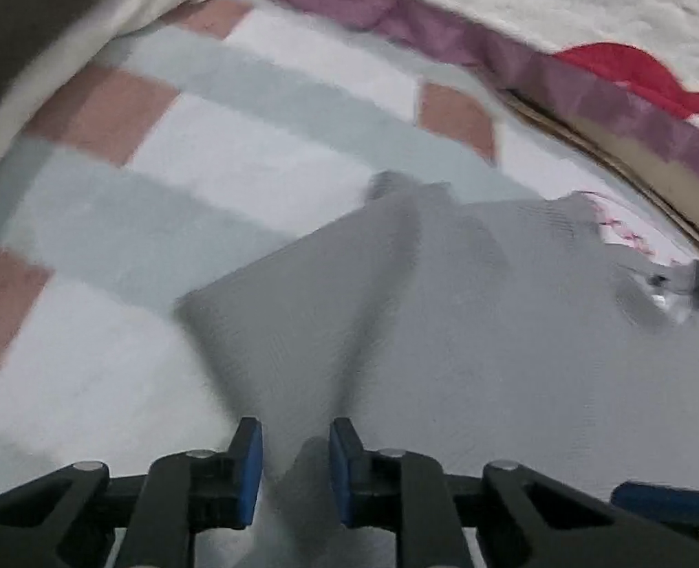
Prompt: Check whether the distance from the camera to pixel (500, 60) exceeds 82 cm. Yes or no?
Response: No.

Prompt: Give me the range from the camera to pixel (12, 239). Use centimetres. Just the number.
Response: 17.8

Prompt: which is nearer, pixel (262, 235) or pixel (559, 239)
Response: pixel (262, 235)

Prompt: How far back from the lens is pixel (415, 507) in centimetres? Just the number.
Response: 7.9

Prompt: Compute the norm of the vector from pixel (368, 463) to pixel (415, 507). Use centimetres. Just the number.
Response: 2.3

